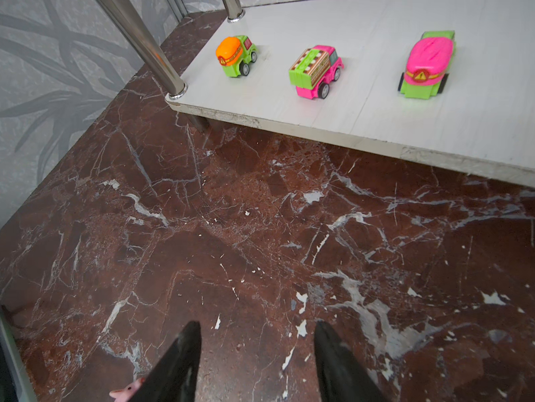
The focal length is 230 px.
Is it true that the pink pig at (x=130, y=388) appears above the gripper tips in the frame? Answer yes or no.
No.
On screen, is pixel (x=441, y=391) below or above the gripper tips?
Below.
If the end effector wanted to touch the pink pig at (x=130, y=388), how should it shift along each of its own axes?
11.2 cm to the left, then 14.9 cm down, then 5.3 cm forward.
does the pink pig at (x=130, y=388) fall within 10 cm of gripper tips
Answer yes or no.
No.
